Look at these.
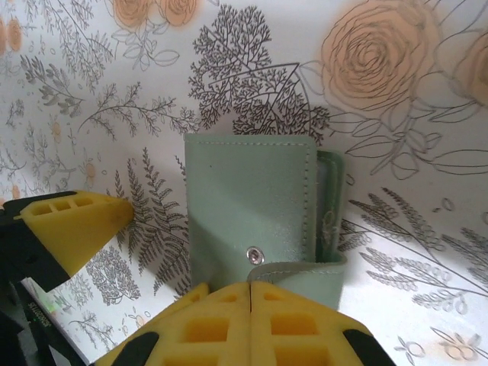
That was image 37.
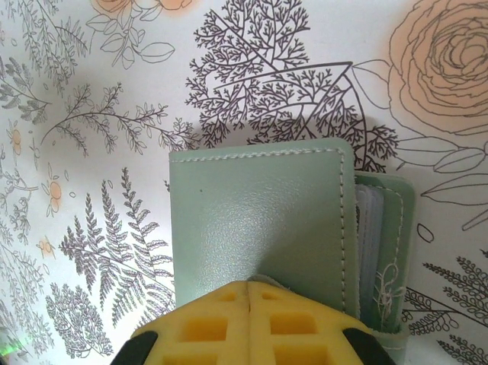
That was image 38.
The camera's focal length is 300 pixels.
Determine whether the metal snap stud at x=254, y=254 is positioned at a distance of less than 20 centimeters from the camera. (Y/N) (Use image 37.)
Y
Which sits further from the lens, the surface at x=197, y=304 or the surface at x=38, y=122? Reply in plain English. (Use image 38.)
Seen from the camera, of the surface at x=38, y=122 and the surface at x=197, y=304 the further one is the surface at x=38, y=122.
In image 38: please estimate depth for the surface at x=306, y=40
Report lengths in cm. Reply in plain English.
The surface at x=306, y=40 is at a depth of 8.4 centimeters.
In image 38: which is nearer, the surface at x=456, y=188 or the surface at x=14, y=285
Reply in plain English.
Between the surface at x=456, y=188 and the surface at x=14, y=285, the one closer to the camera is the surface at x=456, y=188.
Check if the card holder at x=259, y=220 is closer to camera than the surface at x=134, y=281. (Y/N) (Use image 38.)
Y
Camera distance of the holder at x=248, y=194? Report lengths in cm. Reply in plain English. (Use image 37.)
From where the picture was taken, the holder at x=248, y=194 is about 12.5 centimeters away.
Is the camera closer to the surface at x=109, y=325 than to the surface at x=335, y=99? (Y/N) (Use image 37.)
N
